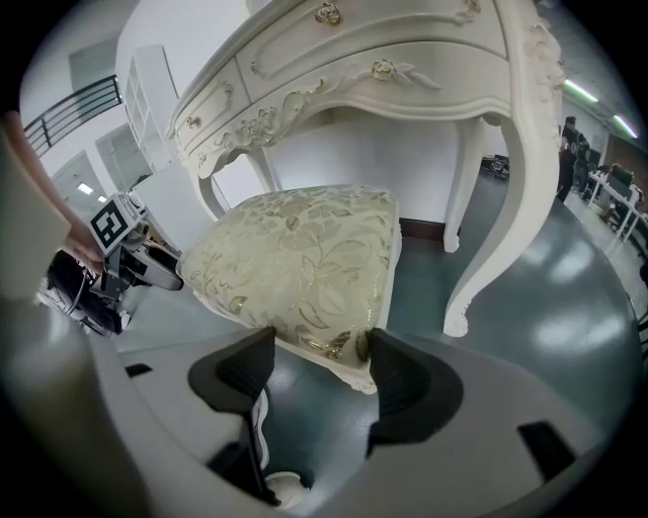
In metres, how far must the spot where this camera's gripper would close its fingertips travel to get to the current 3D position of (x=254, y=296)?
0.052

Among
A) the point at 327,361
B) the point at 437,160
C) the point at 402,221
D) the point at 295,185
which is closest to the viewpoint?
the point at 327,361

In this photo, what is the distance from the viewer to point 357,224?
0.125 m

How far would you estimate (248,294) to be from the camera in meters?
0.116

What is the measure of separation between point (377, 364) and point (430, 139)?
664 millimetres

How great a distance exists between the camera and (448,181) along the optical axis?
0.444m

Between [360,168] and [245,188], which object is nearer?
[360,168]

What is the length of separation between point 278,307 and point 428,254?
2.257 ft

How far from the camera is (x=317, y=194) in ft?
0.563

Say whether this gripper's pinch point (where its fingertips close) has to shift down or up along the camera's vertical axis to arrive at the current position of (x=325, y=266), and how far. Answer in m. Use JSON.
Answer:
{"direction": "up", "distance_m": 0.046}

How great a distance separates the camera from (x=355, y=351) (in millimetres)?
80

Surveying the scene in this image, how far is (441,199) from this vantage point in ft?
1.640

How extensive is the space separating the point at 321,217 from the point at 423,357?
0.422 feet

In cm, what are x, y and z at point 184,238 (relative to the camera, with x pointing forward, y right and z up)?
(94.6, -106.3, 15.1)

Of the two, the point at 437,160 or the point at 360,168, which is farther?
the point at 360,168

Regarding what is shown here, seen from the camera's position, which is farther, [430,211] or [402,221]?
[402,221]

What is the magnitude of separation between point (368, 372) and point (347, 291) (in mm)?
53

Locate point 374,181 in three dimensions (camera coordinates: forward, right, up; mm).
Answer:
(604, 227, 331)

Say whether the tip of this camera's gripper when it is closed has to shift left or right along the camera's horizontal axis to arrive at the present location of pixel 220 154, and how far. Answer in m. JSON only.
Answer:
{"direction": "left", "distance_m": 0.265}

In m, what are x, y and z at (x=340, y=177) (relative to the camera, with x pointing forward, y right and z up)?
(0.664, 0.089, 0.376)

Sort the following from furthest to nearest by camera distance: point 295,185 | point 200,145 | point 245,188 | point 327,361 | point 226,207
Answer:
1. point 226,207
2. point 245,188
3. point 295,185
4. point 200,145
5. point 327,361

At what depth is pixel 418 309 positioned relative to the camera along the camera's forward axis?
45.6 centimetres

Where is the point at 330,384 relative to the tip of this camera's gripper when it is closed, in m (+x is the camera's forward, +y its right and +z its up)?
(0.260, 0.032, -0.317)

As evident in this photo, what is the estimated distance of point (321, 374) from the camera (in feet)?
1.291

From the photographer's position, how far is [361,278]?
0.100 m

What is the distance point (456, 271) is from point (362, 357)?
0.644 metres

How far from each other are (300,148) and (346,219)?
0.719 metres
